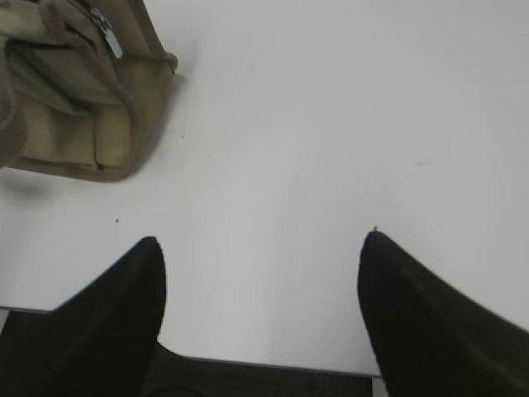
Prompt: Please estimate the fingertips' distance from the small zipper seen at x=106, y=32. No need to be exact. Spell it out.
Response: ten inches

